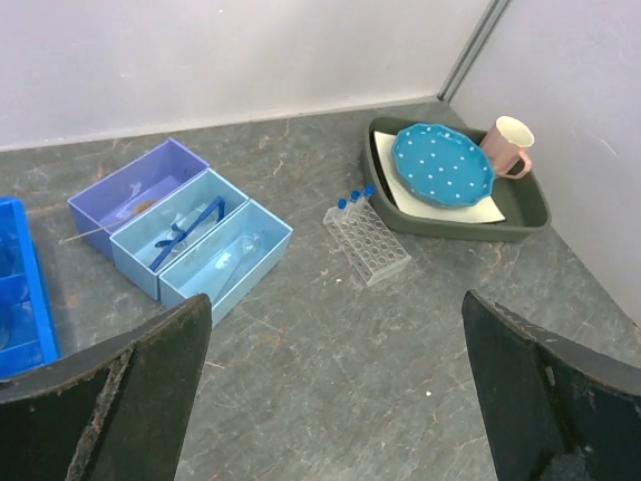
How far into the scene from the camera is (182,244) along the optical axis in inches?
24.14

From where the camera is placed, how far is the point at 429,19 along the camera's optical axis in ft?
2.764

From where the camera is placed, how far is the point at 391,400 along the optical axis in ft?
1.868

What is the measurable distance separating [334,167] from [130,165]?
1.134ft

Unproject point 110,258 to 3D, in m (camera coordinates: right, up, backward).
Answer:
(-0.270, -0.023, -0.575)

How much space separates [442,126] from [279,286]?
458 mm

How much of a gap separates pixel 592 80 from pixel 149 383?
0.921m

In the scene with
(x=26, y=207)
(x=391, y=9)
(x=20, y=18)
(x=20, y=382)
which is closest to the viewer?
(x=20, y=382)

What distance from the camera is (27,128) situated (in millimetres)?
635

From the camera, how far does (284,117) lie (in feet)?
2.751

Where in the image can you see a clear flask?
(229, 253)

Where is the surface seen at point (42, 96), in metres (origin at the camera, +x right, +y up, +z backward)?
(-0.378, 0.196, -0.609)

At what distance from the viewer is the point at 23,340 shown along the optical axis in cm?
49.9

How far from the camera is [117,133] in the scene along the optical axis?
0.707 metres

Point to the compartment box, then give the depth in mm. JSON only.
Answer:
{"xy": [181, 222], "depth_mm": 631}

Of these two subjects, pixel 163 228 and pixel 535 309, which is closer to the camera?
pixel 163 228

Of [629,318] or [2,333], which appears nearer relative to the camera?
[2,333]

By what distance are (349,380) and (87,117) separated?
54.0 cm

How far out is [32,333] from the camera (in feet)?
1.662
